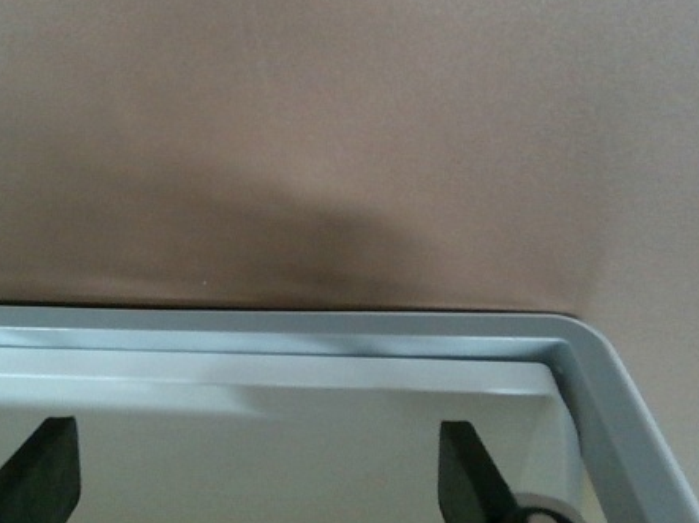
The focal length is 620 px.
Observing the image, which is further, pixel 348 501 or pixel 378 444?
pixel 348 501

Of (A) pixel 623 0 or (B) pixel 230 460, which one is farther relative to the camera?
(B) pixel 230 460

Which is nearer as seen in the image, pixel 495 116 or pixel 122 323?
pixel 495 116

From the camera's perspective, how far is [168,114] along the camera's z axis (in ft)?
0.525

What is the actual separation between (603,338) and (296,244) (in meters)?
0.097

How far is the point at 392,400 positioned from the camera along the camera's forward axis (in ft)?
0.633

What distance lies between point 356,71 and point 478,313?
0.294 ft

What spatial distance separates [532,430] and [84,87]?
16.7 centimetres

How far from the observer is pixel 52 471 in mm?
134

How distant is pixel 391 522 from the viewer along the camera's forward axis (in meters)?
0.237

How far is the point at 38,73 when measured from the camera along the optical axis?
0.153 m

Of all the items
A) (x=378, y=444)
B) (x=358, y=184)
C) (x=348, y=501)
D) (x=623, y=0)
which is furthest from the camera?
(x=348, y=501)

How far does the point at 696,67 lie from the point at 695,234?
0.169 ft

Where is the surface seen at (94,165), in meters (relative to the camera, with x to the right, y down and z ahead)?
(-0.074, -0.028, 0.170)

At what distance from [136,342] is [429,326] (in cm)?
9.2

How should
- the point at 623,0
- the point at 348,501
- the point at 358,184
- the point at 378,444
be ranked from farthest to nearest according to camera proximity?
the point at 348,501
the point at 378,444
the point at 358,184
the point at 623,0

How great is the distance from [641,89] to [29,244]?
0.182 metres

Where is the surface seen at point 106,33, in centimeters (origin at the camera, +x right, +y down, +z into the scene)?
(-6.1, -5.8, 14.7)

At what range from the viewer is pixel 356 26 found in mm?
146

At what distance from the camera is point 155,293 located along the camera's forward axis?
0.199 m

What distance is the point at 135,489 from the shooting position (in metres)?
0.225

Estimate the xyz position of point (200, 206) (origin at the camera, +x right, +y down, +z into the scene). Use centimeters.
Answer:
(-4.4, -1.6, 17.8)

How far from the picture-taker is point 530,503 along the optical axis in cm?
14.9
